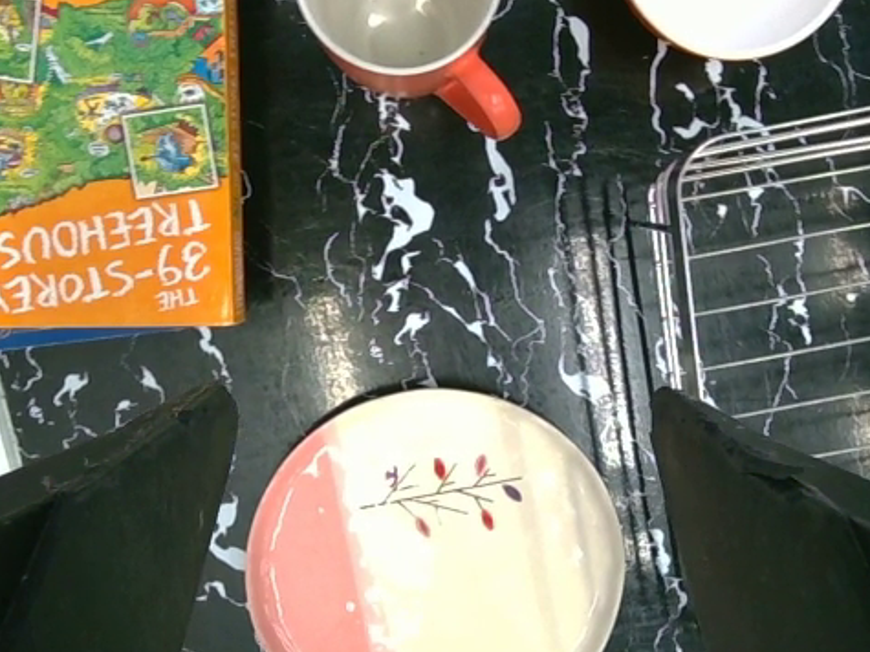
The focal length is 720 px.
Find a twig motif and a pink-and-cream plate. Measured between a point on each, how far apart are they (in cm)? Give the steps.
Twig motif: pixel (438, 499), depth ≈ 39.6 cm
Pink-and-cream plate: pixel (435, 579), depth ≈ 40.0 cm
Gap across the image ≈ 4.7 cm
Depth gap = 40.0 - 39.6 = 0.4 cm
Straight-line distance = √(gap across the image² + depth gap²) = √(4.7² + 0.4²) = 4.7 cm
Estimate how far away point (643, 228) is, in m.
0.393
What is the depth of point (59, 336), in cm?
34.6
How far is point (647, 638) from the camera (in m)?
0.417
